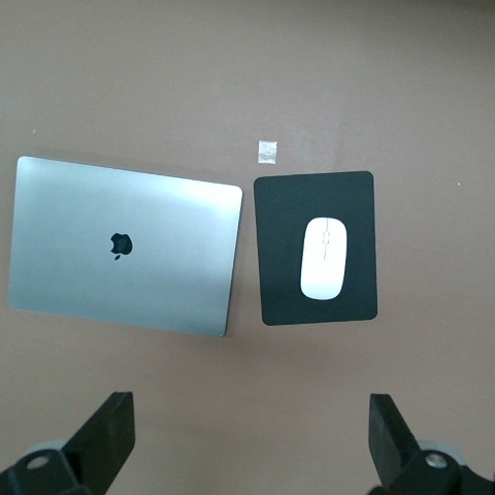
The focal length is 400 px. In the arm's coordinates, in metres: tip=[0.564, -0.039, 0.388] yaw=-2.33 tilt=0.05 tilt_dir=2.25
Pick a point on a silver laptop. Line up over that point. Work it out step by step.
Silver laptop: pixel (122, 246)
Where the gripper would land: (272, 257)
Error right in the picture ≈ -0.204 m
Error up in the picture ≈ 0.020 m
Picture right, in the arm's axes = (cos(yaw), sin(yaw)) = (cos(-2.33), sin(-2.33)) = (-0.688, -0.725)
Picture up, in the arm's axes = (-sin(yaw), cos(yaw)) = (0.725, -0.688)
Move = error right * picture right + error up * picture up = -0.204 * (-0.688, -0.725) + 0.020 * (0.725, -0.688) = (0.155, 0.134) m
Goal = tip + move = (0.564, -0.039) + (0.155, 0.134) = (0.719, 0.095) m
Distance to move = sqrt(0.155^2 + 0.134^2) = 0.205 m
Lined up already (within 0.02 m)? 0.205 >= 0.02, so no
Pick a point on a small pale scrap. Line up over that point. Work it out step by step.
Small pale scrap: pixel (266, 146)
Where the gripper would land: (272, 257)
Error right in the picture ≈ -0.005 m
Error up in the picture ≈ 0.150 m
Picture right, in the arm's axes = (cos(yaw), sin(yaw)) = (cos(-2.33), sin(-2.33)) = (-0.688, -0.725)
Picture up, in the arm's axes = (-sin(yaw), cos(yaw)) = (0.725, -0.688)
Move = error right * picture right + error up * picture up = -0.005 * (-0.688, -0.725) + 0.150 * (0.725, -0.688) = (0.112, -0.100) m
Goal = tip + move = (0.564, -0.039) + (0.112, -0.100) = (0.676, -0.139) m
Distance to move = sqrt(0.112^2 + (-0.100)^2) = 0.150 m
Lined up already (within 0.02 m)? 0.150 >= 0.02, so no
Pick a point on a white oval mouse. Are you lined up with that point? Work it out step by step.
White oval mouse: pixel (326, 236)
Where the gripper would land: (272, 257)
Error right in the picture ≈ 0.075 m
Error up in the picture ≈ 0.027 m
Picture right, in the arm's axes = (cos(yaw), sin(yaw)) = (cos(-2.33), sin(-2.33)) = (-0.688, -0.725)
Picture up, in the arm's axes = (-sin(yaw), cos(yaw)) = (0.725, -0.688)
Move = error right * picture right + error up * picture up = 0.075 * (-0.688, -0.725) + 0.027 * (0.725, -0.688) = (-0.032, -0.073) m
Goal = tip + move = (0.564, -0.039) + (-0.032, -0.073) = (0.532, -0.112) m
Distance to move = sqrt((-0.032)^2 + (-0.073)^2) = 0.080 m
Lined up (within 0.02 m)? 0.080 >= 0.02, so no
